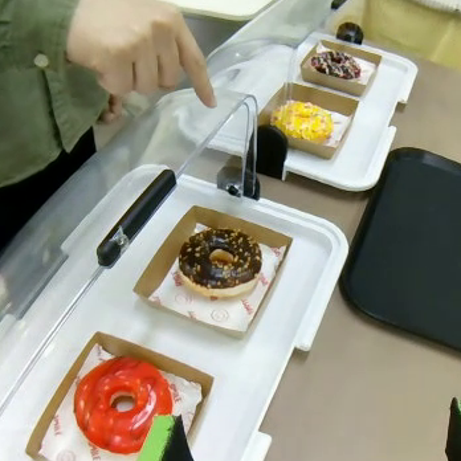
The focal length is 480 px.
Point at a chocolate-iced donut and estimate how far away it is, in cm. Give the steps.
Pixel: (220, 261)
Edges: (179, 262), (261, 262)
Apparent size = 261 - 179 = 82 px
Actual size ≈ 9.0 cm
Depth = focal length * actual size / apparent size = 480 * 9.0 / 82 = 52.7 cm
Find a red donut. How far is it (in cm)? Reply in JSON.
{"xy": [117, 432], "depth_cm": 38.5}
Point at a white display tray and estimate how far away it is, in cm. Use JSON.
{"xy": [247, 366], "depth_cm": 47.7}
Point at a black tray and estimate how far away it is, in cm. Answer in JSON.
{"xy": [444, 266], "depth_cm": 59.5}
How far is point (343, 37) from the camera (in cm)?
90.4
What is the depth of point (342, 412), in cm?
46.1
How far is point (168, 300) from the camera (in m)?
0.511
